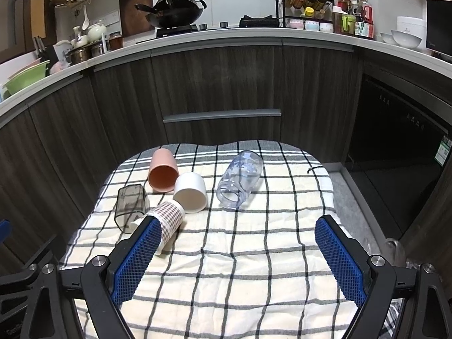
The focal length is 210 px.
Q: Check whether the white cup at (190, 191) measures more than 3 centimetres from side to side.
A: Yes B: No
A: A
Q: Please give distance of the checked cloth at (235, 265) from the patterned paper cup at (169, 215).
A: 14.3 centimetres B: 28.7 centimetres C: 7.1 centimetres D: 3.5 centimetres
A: A
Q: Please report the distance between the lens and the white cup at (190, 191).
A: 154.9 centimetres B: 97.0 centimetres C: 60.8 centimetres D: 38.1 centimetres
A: D
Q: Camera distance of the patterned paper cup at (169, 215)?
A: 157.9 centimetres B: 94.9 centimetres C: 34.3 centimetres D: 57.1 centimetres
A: C
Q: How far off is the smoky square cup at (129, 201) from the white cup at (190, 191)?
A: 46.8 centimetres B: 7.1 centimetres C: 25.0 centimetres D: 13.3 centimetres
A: D
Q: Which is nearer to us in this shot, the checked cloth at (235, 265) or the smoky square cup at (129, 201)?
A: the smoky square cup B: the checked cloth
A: B
